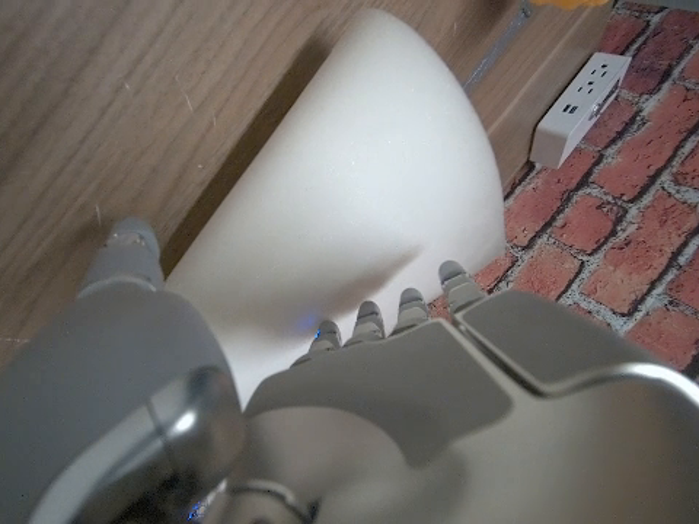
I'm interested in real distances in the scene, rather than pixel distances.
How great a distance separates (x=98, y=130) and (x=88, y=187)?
24 millimetres

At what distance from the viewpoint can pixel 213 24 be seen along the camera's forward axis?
0.14 m

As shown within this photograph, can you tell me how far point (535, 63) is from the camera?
417 millimetres

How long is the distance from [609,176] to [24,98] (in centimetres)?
67.3

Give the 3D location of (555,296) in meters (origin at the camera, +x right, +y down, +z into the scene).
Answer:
(0.281, 0.045, 0.502)

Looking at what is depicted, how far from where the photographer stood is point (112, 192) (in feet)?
0.45

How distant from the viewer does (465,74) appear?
0.32 m

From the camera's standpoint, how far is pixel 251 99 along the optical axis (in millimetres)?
169

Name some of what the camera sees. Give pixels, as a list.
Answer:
- foam (353, 191)

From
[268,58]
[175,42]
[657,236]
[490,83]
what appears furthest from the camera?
[657,236]

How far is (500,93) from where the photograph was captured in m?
0.39

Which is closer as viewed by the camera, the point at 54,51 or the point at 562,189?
the point at 54,51

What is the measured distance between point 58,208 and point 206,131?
7.4 cm

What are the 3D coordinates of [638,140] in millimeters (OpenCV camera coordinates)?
(422, -165, 562)

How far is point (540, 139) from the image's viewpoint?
0.53 m

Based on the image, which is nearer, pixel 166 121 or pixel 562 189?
pixel 166 121

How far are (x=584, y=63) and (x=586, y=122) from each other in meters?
0.08

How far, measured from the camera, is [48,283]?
0.440 feet
